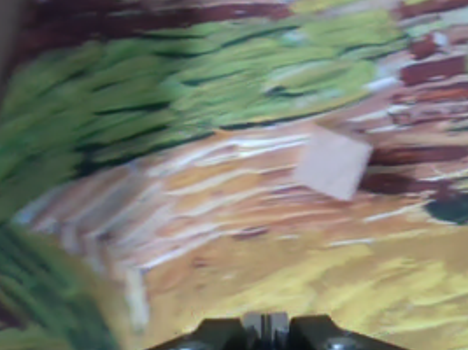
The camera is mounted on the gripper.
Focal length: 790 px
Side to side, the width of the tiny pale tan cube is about 0.031 meters.
